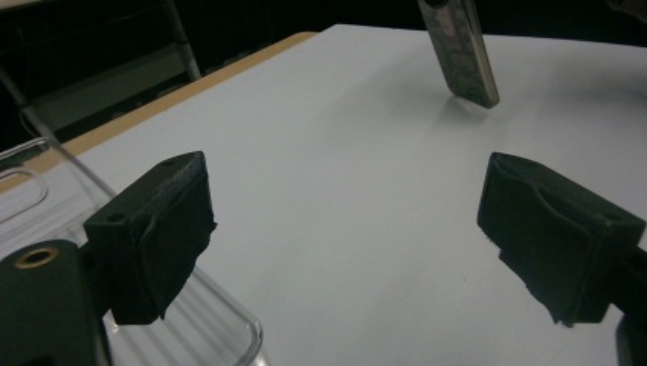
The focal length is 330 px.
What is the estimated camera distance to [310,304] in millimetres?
203

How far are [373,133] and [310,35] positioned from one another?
17.70 inches

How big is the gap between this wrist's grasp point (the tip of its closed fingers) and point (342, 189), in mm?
170

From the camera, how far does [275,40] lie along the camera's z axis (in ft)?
4.96

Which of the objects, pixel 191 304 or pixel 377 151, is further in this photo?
pixel 377 151

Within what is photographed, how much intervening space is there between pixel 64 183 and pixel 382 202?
0.27 meters

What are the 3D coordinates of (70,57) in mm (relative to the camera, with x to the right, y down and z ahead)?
(-1221, -612, 1589)

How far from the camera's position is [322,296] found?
206 millimetres

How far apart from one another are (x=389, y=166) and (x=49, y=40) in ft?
6.17

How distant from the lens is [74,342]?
0.04 m

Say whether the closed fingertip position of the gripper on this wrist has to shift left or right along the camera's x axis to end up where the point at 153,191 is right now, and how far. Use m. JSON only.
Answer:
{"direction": "left", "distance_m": 0.048}

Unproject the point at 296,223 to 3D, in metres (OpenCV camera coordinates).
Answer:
(-0.020, 0.031, 0.257)

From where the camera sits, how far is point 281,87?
45.6 cm

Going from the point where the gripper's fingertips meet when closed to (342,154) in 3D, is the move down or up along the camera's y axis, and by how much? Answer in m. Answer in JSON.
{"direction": "up", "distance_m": 0.029}

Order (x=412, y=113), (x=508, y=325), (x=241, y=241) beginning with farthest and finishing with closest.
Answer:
(x=412, y=113) → (x=241, y=241) → (x=508, y=325)

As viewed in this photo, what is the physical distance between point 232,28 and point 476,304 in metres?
2.59

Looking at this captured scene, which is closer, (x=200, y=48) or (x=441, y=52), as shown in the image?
(x=441, y=52)

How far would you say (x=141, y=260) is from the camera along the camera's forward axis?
6.7cm

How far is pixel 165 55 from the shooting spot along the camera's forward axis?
170.9cm

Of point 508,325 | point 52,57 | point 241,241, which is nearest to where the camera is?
point 508,325

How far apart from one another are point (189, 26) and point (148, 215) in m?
2.45

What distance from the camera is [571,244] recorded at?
2.65 inches

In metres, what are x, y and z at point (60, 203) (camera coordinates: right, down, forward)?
(-0.237, 0.018, 0.295)

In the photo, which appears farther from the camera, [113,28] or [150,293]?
[113,28]

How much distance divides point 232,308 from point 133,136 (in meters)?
0.35

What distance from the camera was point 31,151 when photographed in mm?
247

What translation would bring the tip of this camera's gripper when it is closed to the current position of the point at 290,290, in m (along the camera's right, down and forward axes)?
(-0.031, 0.067, 0.100)
